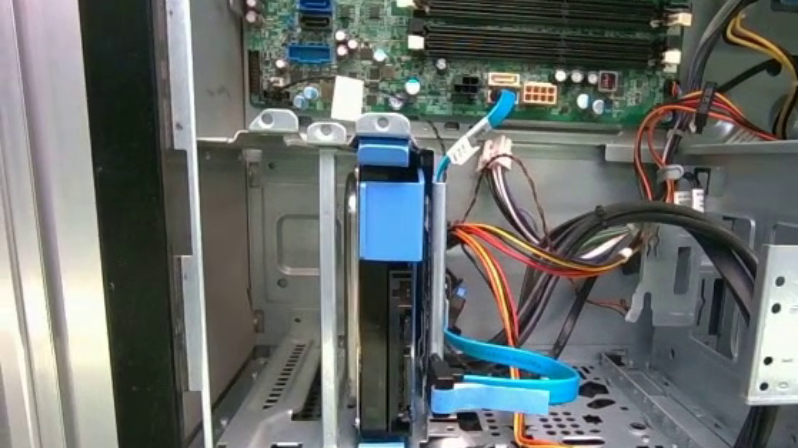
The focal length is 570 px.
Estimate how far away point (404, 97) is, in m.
0.321
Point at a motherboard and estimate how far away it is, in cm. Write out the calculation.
Location: (430, 16)
Endpoints: (244, 13), (681, 27)
Apparent size = √((681 - 244)² + (27 - 13)²) = 437 px
Real size ≈ 24.3 cm
Distance from the camera = focal length · real size / apparent size = 570 · 24.3 / 437 = 31.7 cm
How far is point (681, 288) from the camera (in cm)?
31.7
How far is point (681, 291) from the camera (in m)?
0.317
